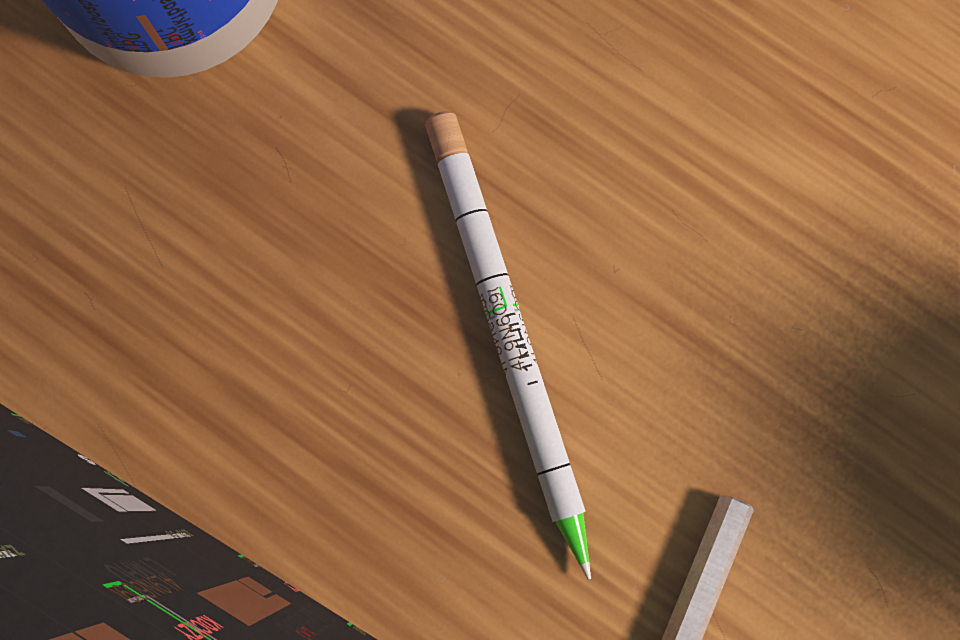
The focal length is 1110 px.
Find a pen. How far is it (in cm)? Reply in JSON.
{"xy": [509, 333], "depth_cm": 24.4}
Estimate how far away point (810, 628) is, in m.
0.241
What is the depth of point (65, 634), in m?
0.124
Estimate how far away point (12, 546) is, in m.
0.145
